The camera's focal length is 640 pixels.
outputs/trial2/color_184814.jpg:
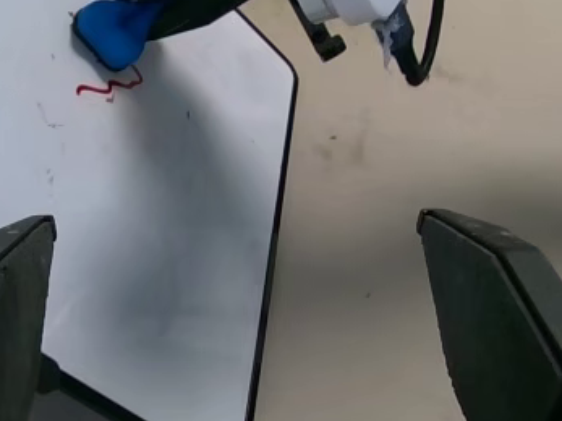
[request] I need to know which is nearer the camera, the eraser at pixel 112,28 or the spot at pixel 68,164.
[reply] The spot at pixel 68,164
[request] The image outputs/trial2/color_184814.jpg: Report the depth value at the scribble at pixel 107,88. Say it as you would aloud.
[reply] Twenty-eight centimetres
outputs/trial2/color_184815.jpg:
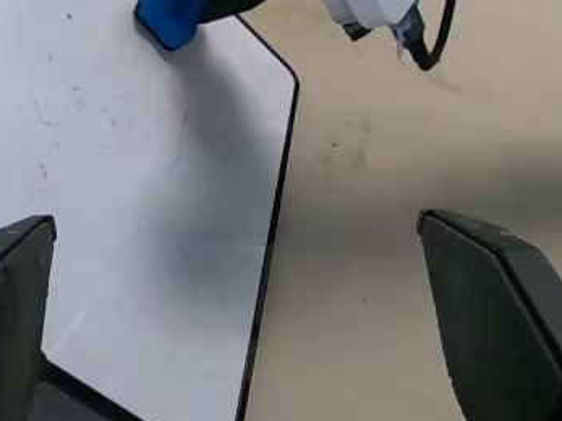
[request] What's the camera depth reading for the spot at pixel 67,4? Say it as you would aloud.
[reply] Twenty-nine centimetres
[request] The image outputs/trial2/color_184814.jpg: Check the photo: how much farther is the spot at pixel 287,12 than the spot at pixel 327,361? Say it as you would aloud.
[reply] Twenty-one centimetres
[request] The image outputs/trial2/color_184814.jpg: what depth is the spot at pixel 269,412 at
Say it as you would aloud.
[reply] Twenty-seven centimetres
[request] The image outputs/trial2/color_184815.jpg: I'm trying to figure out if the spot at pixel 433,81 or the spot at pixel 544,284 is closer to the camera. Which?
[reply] The spot at pixel 544,284
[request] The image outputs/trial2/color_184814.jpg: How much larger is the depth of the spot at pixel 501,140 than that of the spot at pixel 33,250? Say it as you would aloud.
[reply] Thirty-two centimetres
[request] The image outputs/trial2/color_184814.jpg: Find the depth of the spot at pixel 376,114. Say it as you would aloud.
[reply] Forty-three centimetres
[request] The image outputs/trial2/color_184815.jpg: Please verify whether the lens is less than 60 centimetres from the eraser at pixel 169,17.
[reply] Yes
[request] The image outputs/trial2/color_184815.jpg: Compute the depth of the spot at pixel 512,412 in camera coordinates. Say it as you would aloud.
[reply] Nine centimetres
